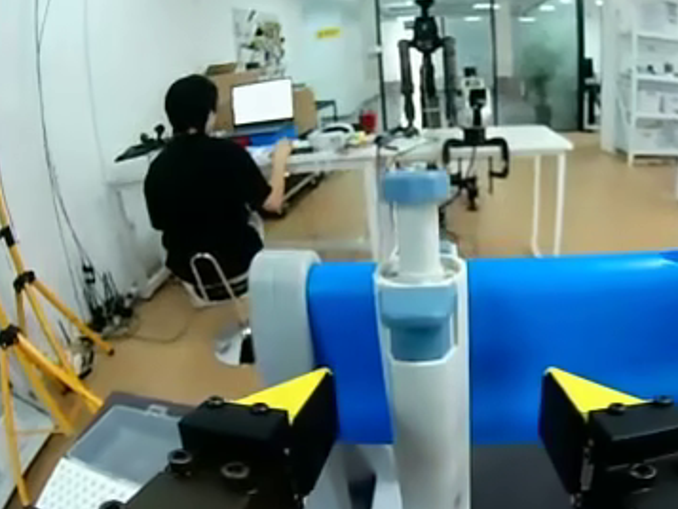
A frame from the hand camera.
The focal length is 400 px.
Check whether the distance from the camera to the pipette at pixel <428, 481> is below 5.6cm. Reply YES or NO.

NO

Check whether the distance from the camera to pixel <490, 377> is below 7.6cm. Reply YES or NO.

NO

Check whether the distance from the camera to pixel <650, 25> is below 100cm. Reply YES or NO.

NO

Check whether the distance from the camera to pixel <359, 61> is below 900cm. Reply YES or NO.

YES

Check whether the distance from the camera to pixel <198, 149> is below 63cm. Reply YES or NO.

NO

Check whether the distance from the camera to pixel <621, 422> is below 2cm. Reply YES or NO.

NO

